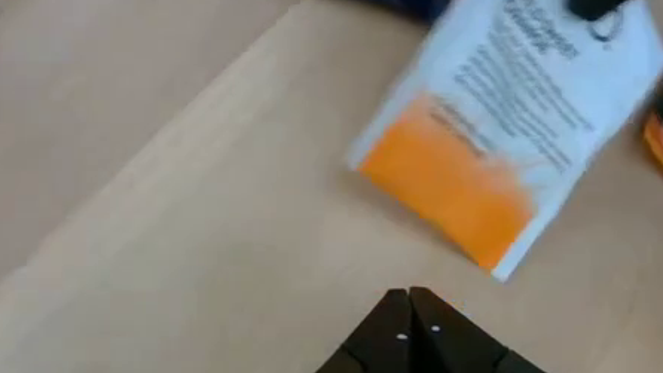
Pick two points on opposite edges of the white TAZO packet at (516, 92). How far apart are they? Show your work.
Real size ≈ 6.1 cm
Endpoints: (424, 216), (573, 17)
Size in pixels = √((573 − 424)² + (216 − 17)²) = 249 px
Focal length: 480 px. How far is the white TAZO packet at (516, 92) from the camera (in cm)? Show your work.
Depth = focal length × real size / size in pixels = 480 × 6.1 / 249 = 11.8 cm
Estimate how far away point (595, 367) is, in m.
0.15
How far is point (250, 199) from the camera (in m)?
0.13
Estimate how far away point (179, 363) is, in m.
0.12
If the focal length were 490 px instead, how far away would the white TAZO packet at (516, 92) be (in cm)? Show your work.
Depth = focal length × real size / size in pixels = 490 × 6.1 / 249 = 12.0 cm
